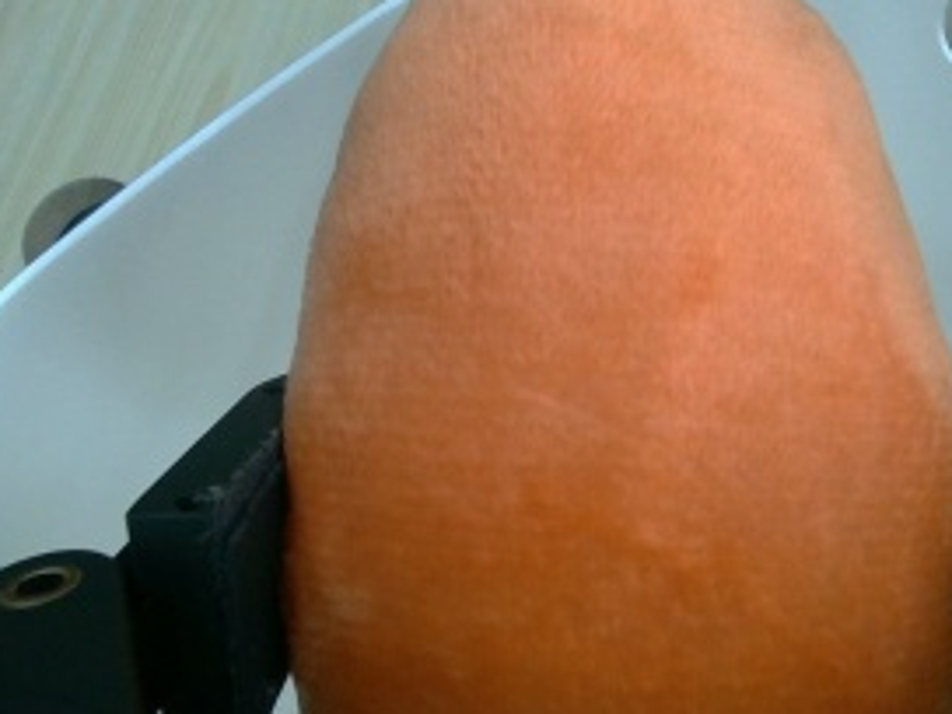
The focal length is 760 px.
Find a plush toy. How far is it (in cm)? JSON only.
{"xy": [631, 519], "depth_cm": 6.2}
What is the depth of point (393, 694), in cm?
6.6
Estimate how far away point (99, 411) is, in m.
0.158
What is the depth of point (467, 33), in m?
0.072
